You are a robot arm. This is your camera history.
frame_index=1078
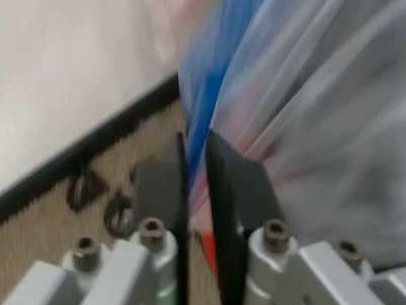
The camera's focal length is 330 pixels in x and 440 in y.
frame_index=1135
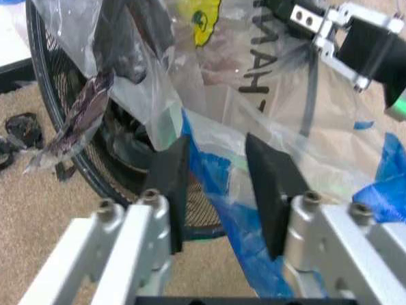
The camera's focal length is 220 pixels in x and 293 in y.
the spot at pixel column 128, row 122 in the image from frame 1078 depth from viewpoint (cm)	51.5
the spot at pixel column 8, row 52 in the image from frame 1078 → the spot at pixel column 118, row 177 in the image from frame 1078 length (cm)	25.5
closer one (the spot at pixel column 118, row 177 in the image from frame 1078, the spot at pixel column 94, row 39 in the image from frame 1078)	spot at pixel column 94, row 39 in the image from frame 1078
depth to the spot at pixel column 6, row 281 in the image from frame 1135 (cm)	36.9
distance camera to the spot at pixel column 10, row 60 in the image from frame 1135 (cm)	41.2
